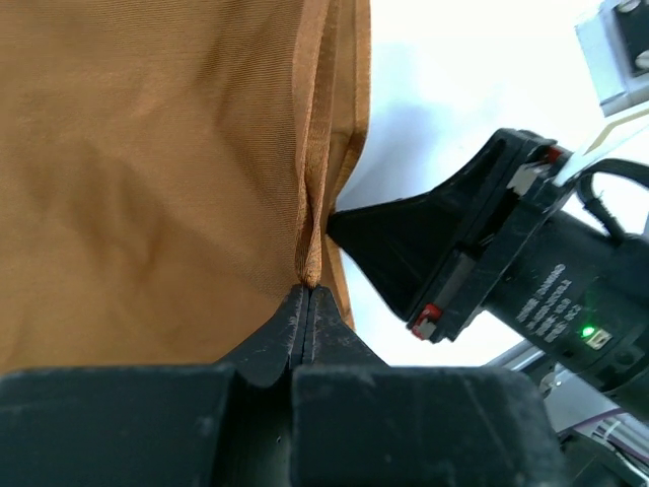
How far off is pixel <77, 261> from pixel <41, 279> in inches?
around 0.7 inches
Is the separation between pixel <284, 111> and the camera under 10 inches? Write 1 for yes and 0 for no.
1
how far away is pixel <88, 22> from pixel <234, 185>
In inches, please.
around 3.6 inches
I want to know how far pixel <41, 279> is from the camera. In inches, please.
around 7.4 inches
